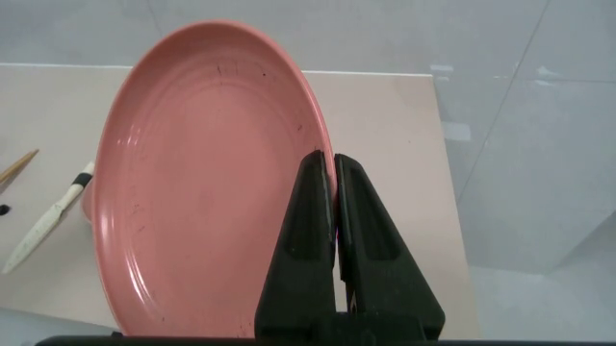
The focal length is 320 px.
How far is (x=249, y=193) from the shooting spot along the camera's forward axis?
6.93 inches

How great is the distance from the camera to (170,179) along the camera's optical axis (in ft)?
0.686

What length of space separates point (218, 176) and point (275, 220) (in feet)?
0.164

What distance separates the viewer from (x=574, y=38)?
52.5cm

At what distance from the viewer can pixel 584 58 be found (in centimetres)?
54.4

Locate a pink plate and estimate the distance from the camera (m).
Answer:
[207,173], 0.194 m

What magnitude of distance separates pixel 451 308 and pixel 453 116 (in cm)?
46.5

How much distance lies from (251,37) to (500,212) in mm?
916

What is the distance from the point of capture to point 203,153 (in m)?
0.196

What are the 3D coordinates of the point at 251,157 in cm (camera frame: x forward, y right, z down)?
(17.7, -3.1, -0.9)

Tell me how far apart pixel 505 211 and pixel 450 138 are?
0.317 metres

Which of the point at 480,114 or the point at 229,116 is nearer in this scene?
the point at 229,116

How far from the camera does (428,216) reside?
0.404m

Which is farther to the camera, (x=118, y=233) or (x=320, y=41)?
(x=320, y=41)

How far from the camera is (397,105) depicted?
556 mm

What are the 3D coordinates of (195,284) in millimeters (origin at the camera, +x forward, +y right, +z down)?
(190, -67, 68)

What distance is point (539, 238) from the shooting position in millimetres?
903
